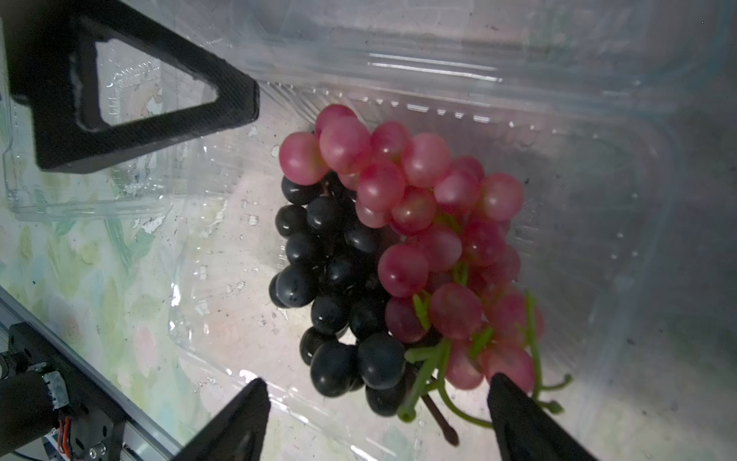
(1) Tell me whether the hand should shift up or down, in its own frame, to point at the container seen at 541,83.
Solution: Go up.
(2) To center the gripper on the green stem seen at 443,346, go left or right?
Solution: I'd say right.
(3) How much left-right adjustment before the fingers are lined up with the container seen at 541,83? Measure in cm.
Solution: Something like 7.9 centimetres to the right.
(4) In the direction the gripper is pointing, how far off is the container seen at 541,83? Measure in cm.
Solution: 7.6 centimetres ahead.
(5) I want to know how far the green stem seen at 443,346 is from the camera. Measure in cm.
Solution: 9.2 centimetres or so.
